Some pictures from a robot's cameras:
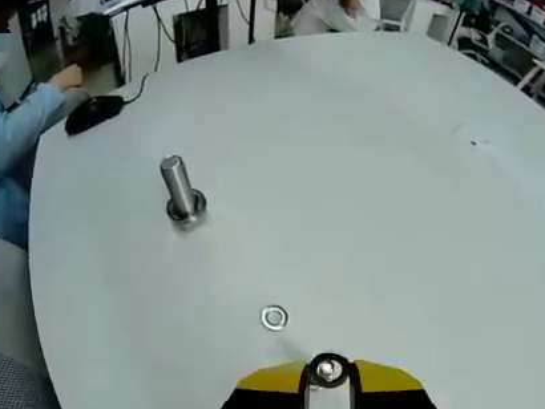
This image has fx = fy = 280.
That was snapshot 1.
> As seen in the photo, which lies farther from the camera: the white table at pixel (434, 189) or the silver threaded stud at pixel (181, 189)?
The white table.
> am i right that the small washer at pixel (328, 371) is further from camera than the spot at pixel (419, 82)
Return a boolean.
False
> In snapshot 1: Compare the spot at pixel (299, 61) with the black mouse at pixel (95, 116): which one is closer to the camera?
The black mouse at pixel (95, 116).
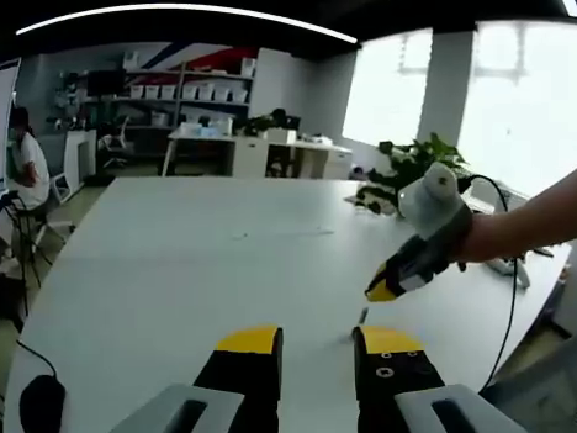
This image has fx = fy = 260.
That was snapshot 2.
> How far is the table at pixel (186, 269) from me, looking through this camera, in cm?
48.8 centimetres.
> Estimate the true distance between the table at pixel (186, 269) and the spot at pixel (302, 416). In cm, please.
35.4 centimetres.
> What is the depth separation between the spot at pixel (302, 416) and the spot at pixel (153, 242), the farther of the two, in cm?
32.2 centimetres.
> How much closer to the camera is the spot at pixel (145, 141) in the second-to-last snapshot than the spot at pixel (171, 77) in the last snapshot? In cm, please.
414.7 centimetres.
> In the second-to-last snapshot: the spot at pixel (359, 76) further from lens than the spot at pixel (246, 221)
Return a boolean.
True
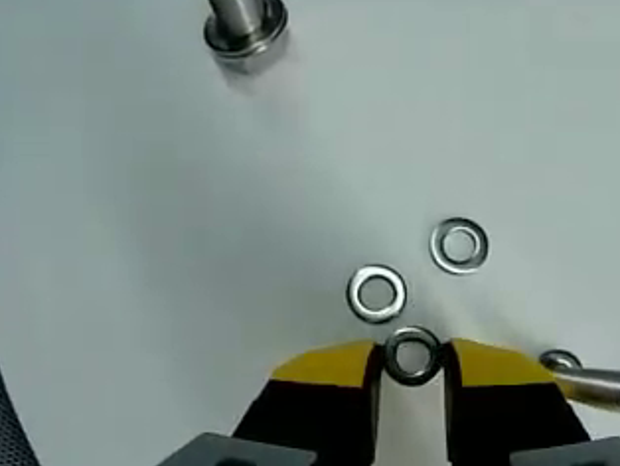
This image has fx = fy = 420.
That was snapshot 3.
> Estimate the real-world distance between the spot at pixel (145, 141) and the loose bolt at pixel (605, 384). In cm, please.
17.7 centimetres.
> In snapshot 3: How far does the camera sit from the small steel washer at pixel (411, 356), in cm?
12.3 centimetres.
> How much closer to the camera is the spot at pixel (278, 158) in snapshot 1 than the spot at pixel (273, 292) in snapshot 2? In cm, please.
16.3 centimetres.
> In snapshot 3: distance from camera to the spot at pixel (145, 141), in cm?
16.5 centimetres.
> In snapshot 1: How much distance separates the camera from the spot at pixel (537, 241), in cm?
22.4 centimetres.
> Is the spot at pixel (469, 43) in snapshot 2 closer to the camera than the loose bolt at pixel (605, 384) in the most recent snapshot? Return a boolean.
False
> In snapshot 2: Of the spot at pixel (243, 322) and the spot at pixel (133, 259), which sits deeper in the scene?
The spot at pixel (133, 259).
